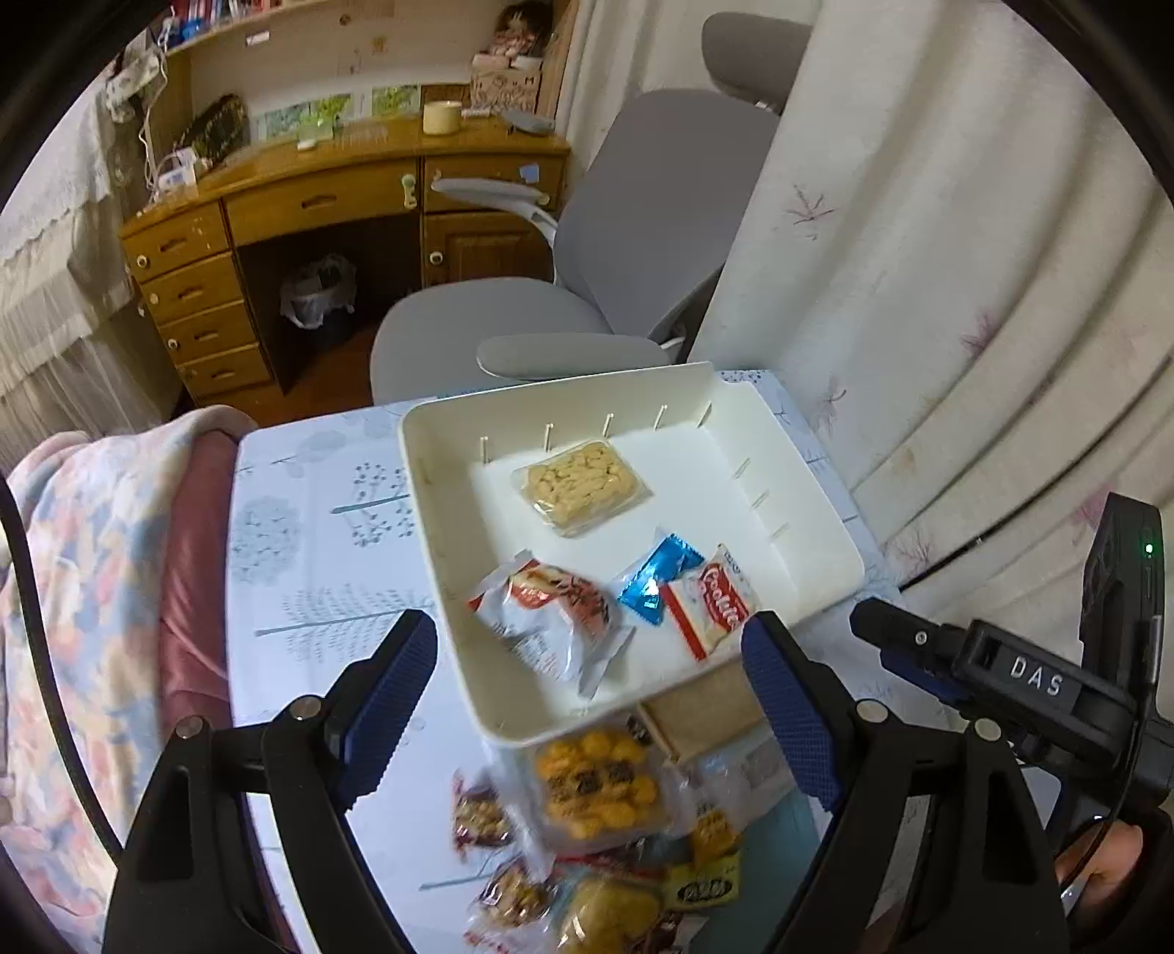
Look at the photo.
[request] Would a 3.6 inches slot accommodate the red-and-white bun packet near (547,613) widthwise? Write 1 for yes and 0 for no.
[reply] 1
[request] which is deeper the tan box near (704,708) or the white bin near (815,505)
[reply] white bin
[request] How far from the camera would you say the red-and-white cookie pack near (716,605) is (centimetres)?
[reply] 34.7
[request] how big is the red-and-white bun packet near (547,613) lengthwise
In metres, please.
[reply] 0.104
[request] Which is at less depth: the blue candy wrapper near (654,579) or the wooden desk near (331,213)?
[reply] blue candy wrapper
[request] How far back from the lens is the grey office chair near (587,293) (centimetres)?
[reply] 82.7
